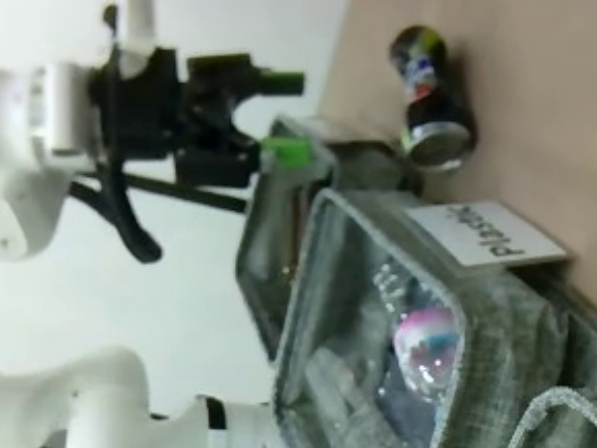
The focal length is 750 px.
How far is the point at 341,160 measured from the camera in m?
0.689

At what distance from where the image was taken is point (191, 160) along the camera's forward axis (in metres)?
0.603

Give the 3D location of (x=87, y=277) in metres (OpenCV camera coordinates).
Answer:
(-0.482, 0.119, 1.677)

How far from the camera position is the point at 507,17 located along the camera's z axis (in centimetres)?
59.8

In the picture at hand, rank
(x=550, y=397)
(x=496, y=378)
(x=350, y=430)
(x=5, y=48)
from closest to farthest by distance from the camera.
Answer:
(x=550, y=397) < (x=496, y=378) < (x=350, y=430) < (x=5, y=48)

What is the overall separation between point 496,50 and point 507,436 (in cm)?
34.2

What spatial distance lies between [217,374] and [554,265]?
5.072ft

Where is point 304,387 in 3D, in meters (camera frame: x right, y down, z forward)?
(0.006, 0.147, 0.671)

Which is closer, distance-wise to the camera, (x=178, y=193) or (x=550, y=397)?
(x=550, y=397)

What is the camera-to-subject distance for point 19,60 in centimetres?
134.2

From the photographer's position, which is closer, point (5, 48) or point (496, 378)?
point (496, 378)

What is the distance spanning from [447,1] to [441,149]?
196 millimetres

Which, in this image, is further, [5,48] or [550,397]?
[5,48]

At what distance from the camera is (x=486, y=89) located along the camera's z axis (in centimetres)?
60.9

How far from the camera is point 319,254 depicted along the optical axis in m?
0.643

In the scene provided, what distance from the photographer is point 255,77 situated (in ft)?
2.086

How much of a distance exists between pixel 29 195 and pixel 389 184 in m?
0.320

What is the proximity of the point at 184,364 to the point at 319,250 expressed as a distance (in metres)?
1.335

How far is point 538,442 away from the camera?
0.327 metres

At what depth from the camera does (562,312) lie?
42.1 centimetres

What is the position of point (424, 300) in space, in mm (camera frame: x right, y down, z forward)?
(92, 55, 545)

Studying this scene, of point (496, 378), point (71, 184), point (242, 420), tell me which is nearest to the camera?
point (496, 378)

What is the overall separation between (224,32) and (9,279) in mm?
779
